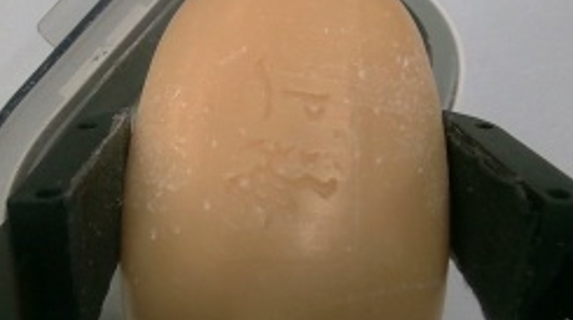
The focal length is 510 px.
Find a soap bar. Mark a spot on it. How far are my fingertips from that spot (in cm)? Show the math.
Where the fingertips would meet: pixel (270, 137), depth ~ 10.8 cm
Soap bar: pixel (284, 248), depth ~ 7.4 cm
Ahead = object depth - fingertip depth = 7.4 - 10.8 = -3.4 cm
Right of the fingertips ~ 0.1 cm
Down from the fingertips ~ 1.8 cm
Straight-line distance = sqrt(ahead**2 + right**2 + down**2) = sqrt((-3.4)**2 + 0.1**2 + 1.8**2) = 3.8 cm
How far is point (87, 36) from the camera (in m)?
0.120
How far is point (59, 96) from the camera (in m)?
0.134
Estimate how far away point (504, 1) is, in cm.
18.2
